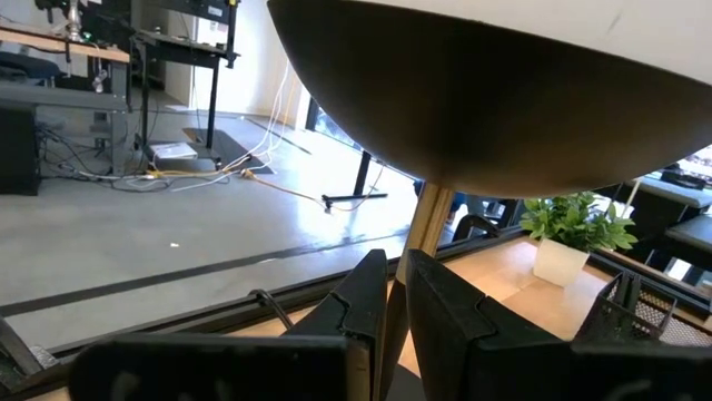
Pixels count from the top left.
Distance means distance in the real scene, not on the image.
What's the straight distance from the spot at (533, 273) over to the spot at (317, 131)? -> 4.8 m
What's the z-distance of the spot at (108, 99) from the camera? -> 2.4 m
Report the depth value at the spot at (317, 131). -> 5.1 m
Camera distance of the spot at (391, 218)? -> 3.2 m
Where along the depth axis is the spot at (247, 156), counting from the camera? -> 3.5 m
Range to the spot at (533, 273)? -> 0.6 m
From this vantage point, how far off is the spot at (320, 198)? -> 3.2 m
